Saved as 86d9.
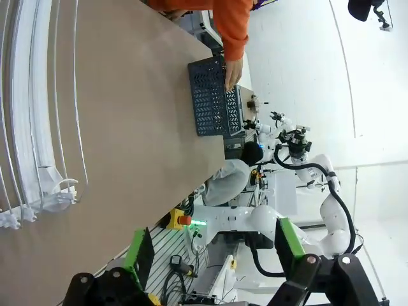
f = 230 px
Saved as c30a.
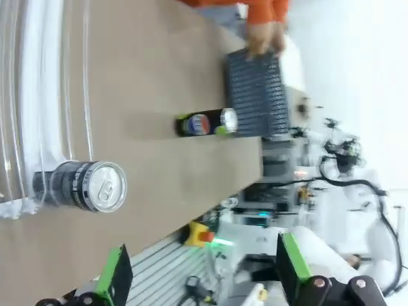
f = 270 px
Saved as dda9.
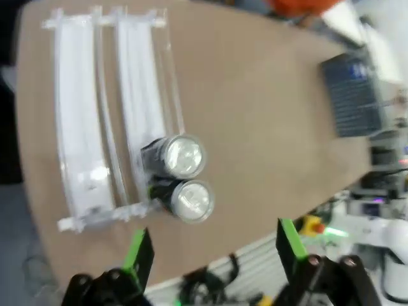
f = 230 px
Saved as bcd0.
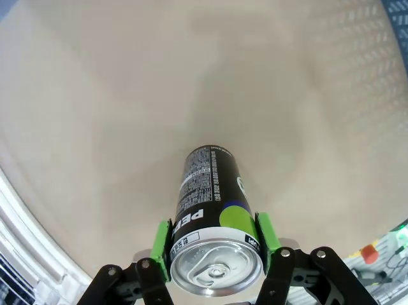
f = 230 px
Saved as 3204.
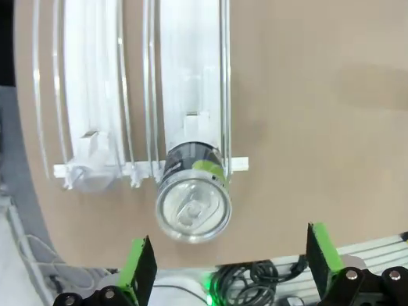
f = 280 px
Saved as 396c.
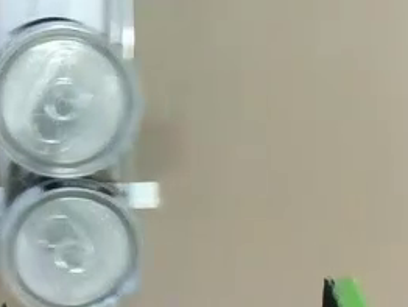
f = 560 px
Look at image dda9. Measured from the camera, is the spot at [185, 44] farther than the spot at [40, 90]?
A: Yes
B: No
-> A
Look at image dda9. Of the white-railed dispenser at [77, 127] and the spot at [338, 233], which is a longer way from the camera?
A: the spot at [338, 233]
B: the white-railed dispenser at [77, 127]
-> A
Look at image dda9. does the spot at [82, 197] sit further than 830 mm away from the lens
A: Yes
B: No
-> B
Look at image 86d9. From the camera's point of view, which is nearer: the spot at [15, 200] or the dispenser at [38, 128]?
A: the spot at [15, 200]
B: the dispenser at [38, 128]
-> A
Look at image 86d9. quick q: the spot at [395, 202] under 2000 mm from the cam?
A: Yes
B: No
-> B
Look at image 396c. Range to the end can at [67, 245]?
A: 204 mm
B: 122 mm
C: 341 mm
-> A
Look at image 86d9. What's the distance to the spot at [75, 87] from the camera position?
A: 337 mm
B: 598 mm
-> A
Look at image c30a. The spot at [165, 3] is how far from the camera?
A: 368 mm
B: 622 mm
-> B
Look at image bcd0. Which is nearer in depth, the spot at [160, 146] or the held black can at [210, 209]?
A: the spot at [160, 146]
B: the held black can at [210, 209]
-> B
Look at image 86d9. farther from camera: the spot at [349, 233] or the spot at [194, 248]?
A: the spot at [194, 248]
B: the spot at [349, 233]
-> A
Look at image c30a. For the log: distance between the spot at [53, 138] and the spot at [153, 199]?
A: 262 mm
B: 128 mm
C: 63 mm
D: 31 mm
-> A
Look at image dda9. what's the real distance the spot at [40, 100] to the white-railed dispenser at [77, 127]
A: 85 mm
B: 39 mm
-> A
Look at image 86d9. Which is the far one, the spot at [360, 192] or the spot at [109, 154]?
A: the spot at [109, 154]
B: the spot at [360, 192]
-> B
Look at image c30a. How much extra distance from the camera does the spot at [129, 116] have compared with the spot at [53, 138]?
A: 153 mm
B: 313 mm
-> A
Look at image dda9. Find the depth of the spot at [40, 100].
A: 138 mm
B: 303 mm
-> B
